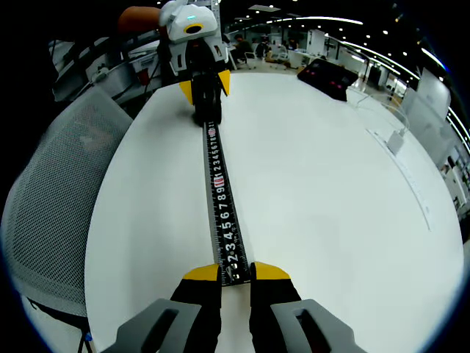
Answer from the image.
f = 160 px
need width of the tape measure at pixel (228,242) 1.0 inches
